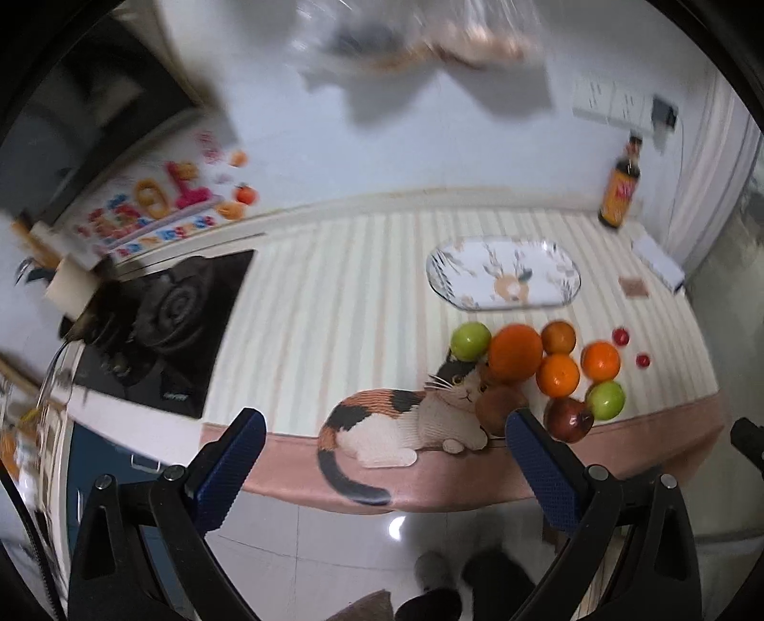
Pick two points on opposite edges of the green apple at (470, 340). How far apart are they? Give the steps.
Actual size ≈ 5.3 cm
Endpoints: (470, 322), (470, 361)
Apparent size = 361 - 322 = 39 px
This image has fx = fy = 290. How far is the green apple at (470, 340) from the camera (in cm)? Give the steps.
Distance from the camera = focal length × actual size / apparent size = 290 × 5.3 / 39 = 39.4 cm
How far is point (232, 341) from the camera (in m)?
0.486
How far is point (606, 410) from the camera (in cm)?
29.7
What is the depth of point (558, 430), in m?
0.289
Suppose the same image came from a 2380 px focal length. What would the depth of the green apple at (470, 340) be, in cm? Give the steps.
Distance from the camera = focal length × actual size / apparent size = 2380 × 5.3 / 39 = 323.4 cm
